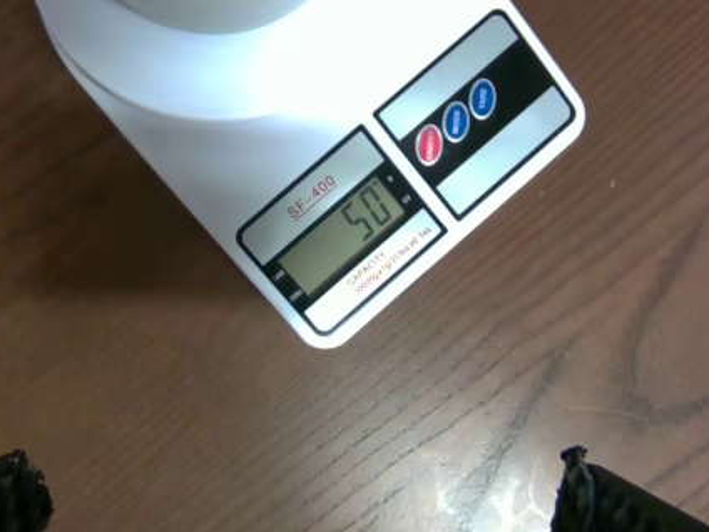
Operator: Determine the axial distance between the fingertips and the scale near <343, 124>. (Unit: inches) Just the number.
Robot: 6.0
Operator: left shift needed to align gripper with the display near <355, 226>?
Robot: No.
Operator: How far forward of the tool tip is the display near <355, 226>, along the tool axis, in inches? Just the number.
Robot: 5.4
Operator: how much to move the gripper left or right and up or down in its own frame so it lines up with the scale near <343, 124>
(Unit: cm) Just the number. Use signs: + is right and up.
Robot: +1.6, +4.1
